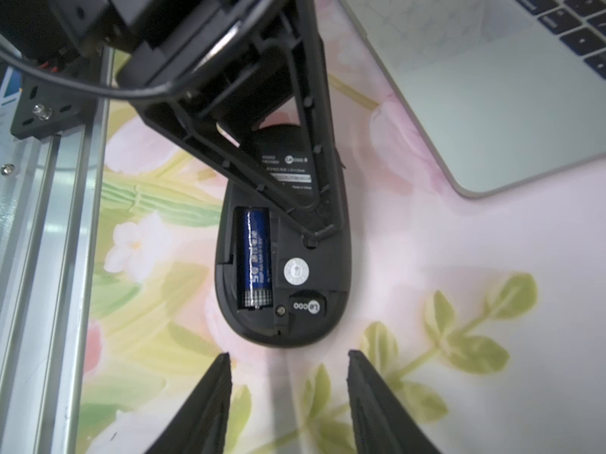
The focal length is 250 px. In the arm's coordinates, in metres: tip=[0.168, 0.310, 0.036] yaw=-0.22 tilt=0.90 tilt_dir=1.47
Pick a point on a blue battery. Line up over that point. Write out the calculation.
Blue battery: pixel (258, 259)
Going straight down, the gripper lands at: (297, 362)
Offset right in the picture: about -0.014 m
Offset up in the picture: about 0.039 m
Picture right, in the arm's axes = (cos(yaw), sin(yaw)) = (cos(-0.22), sin(-0.22)) = (0.976, -0.218)
Picture up, in the arm's axes = (-sin(yaw), cos(yaw)) = (0.218, 0.976)
Move = offset right * picture right + offset up * picture up = -0.014 * (0.976, -0.218) + 0.039 * (0.218, 0.976) = (-0.005, 0.041) m
Target = tip + move = (0.168, 0.310) + (-0.005, 0.041) = (0.163, 0.351) m
Distance to move = sqrt((-0.005)^2 + 0.041^2) = 0.041 m
Lined up before moving (within 0.02 m)? 0.041 >= 0.02, so no
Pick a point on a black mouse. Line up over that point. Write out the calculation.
Black mouse: pixel (281, 275)
Going straight down, the gripper lands at: (297, 362)
Offset right in the picture: about -0.003 m
Offset up in the picture: about 0.032 m
Picture right, in the arm's axes = (cos(yaw), sin(yaw)) = (cos(-0.22), sin(-0.22)) = (0.976, -0.218)
Picture up, in the arm's axes = (-sin(yaw), cos(yaw)) = (0.218, 0.976)
Move = offset right * picture right + offset up * picture up = -0.003 * (0.976, -0.218) + 0.032 * (0.218, 0.976) = (0.004, 0.032) m
Target = tip + move = (0.168, 0.310) + (0.004, 0.032) = (0.172, 0.342) m
Distance to move = sqrt(0.004^2 + 0.032^2) = 0.032 m
Lined up before moving (within 0.02 m)? 0.032 >= 0.02, so no
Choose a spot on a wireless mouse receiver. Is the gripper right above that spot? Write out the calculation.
Wireless mouse receiver: pixel (307, 305)
Going straight down, the gripper lands at: (297, 362)
Offset right in the picture: about 0.007 m
Offset up in the picture: about 0.021 m
Picture right, in the arm's axes = (cos(yaw), sin(yaw)) = (cos(-0.22), sin(-0.22)) = (0.976, -0.218)
Picture up, in the arm's axes = (-sin(yaw), cos(yaw)) = (0.218, 0.976)
Move = offset right * picture right + offset up * picture up = 0.007 * (0.976, -0.218) + 0.021 * (0.218, 0.976) = (0.011, 0.019) m
Target = tip + move = (0.168, 0.310) + (0.011, 0.019) = (0.179, 0.329) m
Distance to move = sqrt(0.011^2 + 0.019^2) = 0.022 m
Lined up (within 0.02 m)? 0.022 >= 0.02, so no
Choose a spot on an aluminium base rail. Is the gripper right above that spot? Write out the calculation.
Aluminium base rail: pixel (45, 275)
Going straight down, the gripper lands at: (297, 362)
Offset right in the picture: about -0.168 m
Offset up in the picture: about 0.045 m
Picture right, in the arm's axes = (cos(yaw), sin(yaw)) = (cos(-0.22), sin(-0.22)) = (0.976, -0.218)
Picture up, in the arm's axes = (-sin(yaw), cos(yaw)) = (0.218, 0.976)
Move = offset right * picture right + offset up * picture up = -0.168 * (0.976, -0.218) + 0.045 * (0.218, 0.976) = (-0.154, 0.081) m
Target = tip + move = (0.168, 0.310) + (-0.154, 0.081) = (0.014, 0.391) m
Distance to move = sqrt((-0.154)^2 + 0.081^2) = 0.174 m
Lined up (within 0.02 m)? 0.174 >= 0.02, so no
